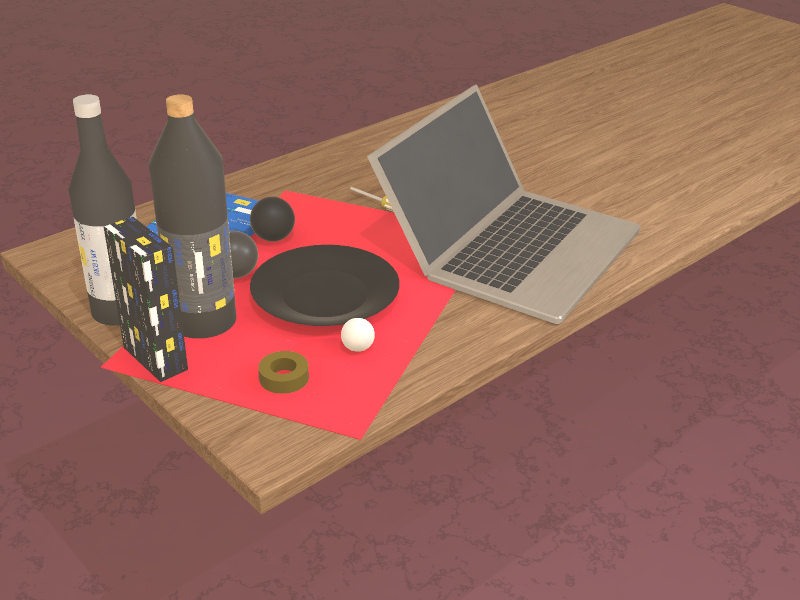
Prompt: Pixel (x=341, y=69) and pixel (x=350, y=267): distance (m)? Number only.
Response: 2.68

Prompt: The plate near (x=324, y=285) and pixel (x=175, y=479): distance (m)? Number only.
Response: 0.85

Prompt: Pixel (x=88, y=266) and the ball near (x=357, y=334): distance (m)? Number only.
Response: 0.36

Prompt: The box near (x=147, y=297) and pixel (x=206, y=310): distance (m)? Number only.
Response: 0.13

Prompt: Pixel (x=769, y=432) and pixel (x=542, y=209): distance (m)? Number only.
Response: 0.98

